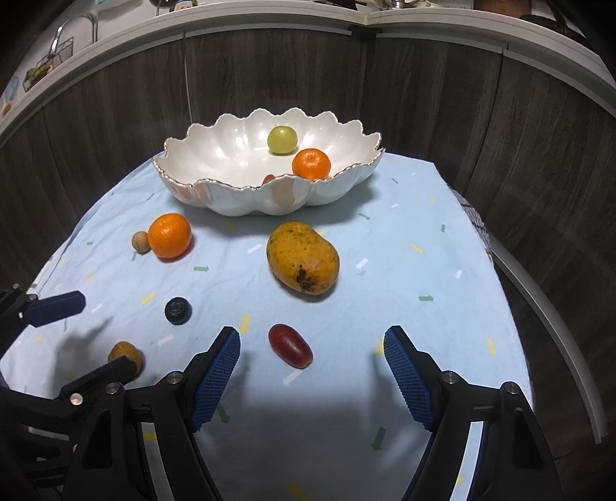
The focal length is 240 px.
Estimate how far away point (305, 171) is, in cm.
25.4
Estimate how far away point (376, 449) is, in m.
0.10
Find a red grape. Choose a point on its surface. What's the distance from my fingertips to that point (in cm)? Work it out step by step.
Where the fingertips would meet: at (313, 330), depth ≈ 12.9 cm
Red grape: at (290, 346), depth ≈ 13.6 cm
Forward = object depth - fingertip depth = 13.6 - 12.9 = 0.7 cm
Right of the fingertips ≈ -1.4 cm
Down from the fingertips ≈ 1.2 cm
Distance = √(forward² + right² + down²) = √(0.7² + (-1.4)² + 1.2²) = 2.0 cm
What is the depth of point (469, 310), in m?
0.16
